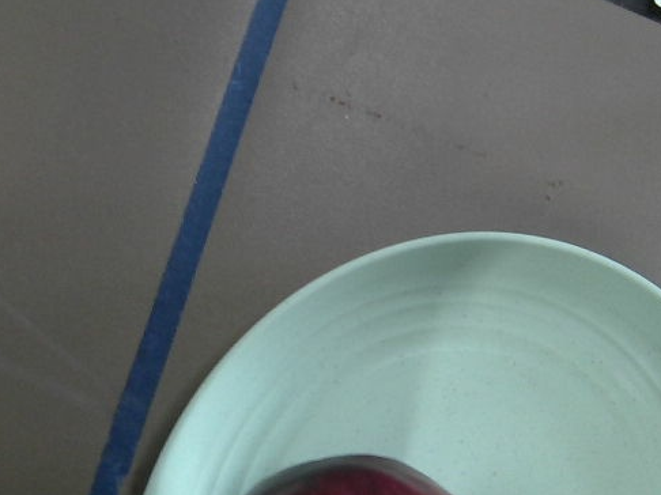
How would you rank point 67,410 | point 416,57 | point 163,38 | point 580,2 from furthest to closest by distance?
point 580,2
point 416,57
point 163,38
point 67,410

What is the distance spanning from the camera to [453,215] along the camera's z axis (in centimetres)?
23.8

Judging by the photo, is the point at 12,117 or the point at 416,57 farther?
the point at 416,57

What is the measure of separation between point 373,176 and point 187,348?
9.1cm

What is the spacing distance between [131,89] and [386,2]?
10.1 cm

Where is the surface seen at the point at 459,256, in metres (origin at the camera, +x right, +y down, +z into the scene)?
(0.042, 0.003, 0.210)

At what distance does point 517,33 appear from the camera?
0.831ft

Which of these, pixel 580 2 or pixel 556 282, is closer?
pixel 556 282

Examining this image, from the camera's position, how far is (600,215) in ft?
0.830

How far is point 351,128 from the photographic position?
0.232 m

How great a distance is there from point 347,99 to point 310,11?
3.5 centimetres

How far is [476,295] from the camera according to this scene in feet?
0.724

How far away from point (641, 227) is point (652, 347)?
0.173ft

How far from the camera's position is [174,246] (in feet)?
0.697

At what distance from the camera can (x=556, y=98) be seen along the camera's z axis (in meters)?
0.254

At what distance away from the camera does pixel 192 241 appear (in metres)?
0.214

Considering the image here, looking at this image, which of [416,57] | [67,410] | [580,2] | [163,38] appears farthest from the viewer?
[580,2]

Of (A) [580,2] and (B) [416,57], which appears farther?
(A) [580,2]

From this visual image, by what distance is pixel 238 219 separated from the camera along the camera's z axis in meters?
0.219

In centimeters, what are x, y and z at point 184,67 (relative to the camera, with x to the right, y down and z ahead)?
(-5.1, -6.3, 22.0)

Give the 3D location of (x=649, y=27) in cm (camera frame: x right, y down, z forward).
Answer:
(13.2, -9.1, 27.0)

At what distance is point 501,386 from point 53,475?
0.507 ft

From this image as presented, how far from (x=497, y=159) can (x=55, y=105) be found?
16.1 cm
